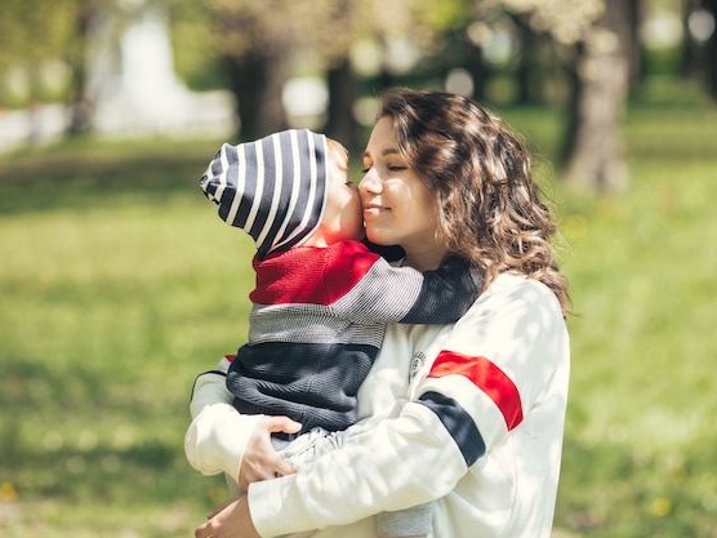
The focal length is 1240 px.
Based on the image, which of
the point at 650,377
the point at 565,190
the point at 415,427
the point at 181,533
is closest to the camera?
the point at 415,427

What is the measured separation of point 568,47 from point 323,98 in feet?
79.3

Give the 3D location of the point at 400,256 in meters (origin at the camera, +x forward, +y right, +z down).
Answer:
(2.71, 0.09, -0.03)

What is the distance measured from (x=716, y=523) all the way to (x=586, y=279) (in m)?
4.48

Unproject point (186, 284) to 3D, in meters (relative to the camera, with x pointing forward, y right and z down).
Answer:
(10.87, -1.51, 0.14)

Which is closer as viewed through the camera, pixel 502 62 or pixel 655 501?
pixel 655 501

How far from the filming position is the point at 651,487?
6250 mm

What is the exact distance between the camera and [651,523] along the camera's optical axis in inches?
228

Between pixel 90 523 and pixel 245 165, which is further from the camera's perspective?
pixel 90 523

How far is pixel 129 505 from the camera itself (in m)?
5.79

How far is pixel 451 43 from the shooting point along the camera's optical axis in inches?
1523

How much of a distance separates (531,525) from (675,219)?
35.4 feet

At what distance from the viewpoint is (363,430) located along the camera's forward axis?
7.91 ft

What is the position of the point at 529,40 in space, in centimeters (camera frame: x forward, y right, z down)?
(3422, 471, -629)

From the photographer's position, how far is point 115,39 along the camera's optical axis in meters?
24.5

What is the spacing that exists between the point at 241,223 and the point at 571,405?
5.22 meters

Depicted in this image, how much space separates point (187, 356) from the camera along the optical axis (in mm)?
8508

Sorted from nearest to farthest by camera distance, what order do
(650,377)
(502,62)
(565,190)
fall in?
(650,377) < (565,190) < (502,62)

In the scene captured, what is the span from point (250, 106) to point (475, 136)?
19.0m

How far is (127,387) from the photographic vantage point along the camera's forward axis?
7855 mm

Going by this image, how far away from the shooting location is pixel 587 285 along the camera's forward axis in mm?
10070

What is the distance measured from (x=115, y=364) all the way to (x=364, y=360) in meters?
6.14

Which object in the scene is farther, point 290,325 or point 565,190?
point 565,190
